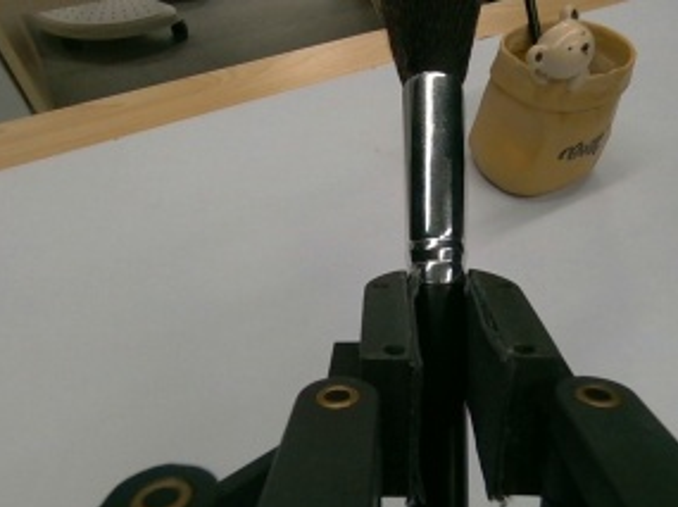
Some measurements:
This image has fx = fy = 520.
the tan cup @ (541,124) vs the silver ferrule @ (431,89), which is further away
the tan cup

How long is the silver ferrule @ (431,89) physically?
1.5 inches

